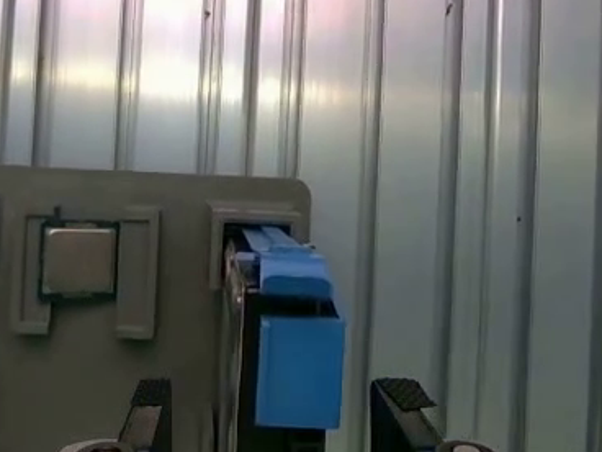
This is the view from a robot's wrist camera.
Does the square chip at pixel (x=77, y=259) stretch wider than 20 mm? Yep.
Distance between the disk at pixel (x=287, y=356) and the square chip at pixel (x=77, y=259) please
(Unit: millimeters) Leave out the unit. 163
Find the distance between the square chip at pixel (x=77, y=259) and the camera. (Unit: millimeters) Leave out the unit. 295
